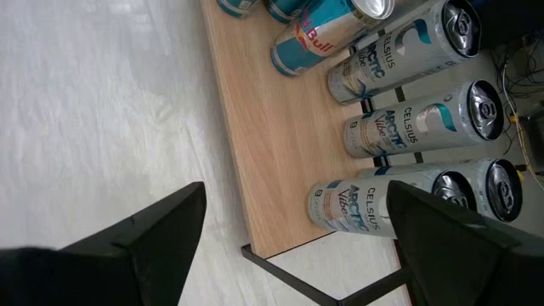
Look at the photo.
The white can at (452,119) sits 23 centimetres from the camera.
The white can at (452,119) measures 5 centimetres across.
